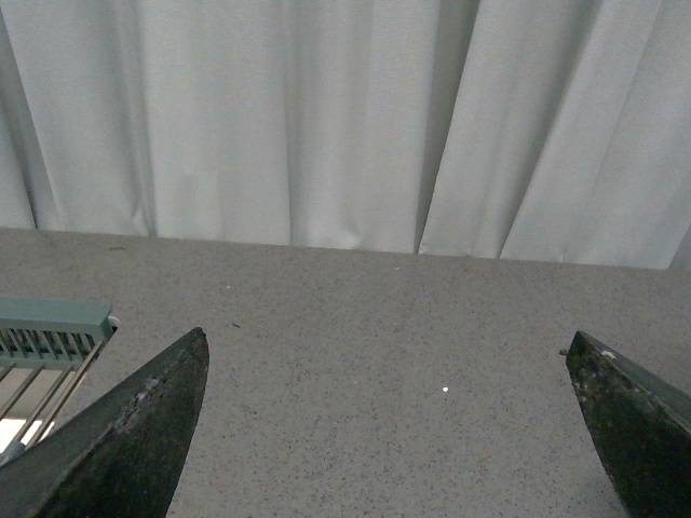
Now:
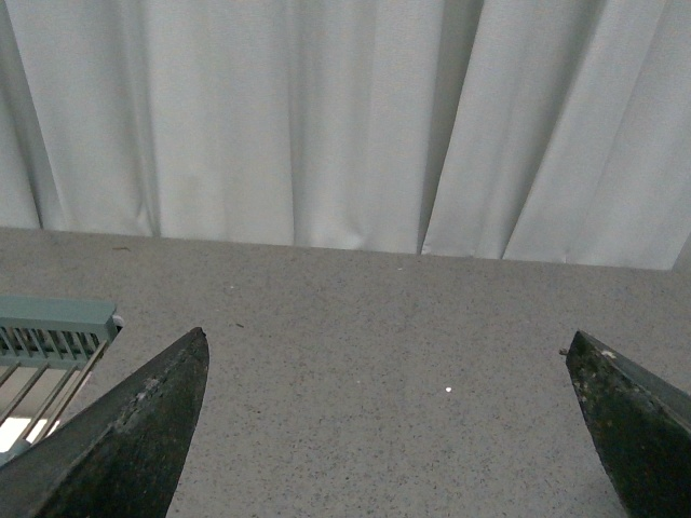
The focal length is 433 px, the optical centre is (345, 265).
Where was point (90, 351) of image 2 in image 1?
[85, 351]
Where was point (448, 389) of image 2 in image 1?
[445, 388]
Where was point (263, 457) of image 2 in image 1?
[260, 457]
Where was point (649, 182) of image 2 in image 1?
[646, 181]
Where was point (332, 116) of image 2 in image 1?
[328, 115]
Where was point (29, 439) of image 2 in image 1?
[24, 441]
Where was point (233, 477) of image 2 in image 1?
[229, 478]
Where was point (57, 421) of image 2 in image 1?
[52, 422]
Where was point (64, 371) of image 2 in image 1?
[59, 372]
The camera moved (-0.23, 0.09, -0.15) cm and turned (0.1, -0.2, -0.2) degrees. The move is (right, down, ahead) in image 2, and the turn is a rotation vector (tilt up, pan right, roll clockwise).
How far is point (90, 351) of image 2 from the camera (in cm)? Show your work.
Same point in image 1: (85, 351)
Lens distortion: small
Corrected for the turn = (85, 351) rotated by (-0.1, 0.2, 0.2) degrees = (87, 351)
Parallax in x = 87 - 90 = -3 px, too small to triangulate
Depth ≈ 47.9 cm
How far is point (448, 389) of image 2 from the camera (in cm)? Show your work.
Same point in image 1: (445, 388)
Lens distortion: small
Corrected for the turn = (445, 388) rotated by (-0.1, 0.2, 0.2) degrees = (446, 389)
Parallax in x = 446 - 448 = -2 px, too small to triangulate
Depth ≈ 44.3 cm
